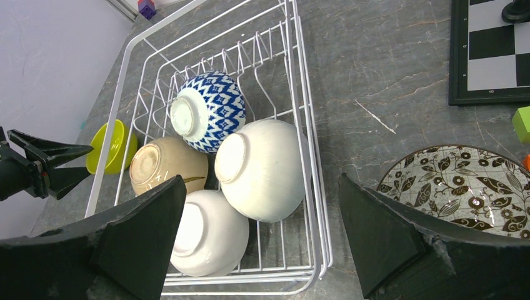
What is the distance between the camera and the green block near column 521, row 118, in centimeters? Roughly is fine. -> ~23 cm
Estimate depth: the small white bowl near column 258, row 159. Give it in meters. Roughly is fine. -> ~0.26 m
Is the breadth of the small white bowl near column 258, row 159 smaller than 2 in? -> No
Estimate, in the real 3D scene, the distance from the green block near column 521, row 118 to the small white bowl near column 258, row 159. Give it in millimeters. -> ~233 mm
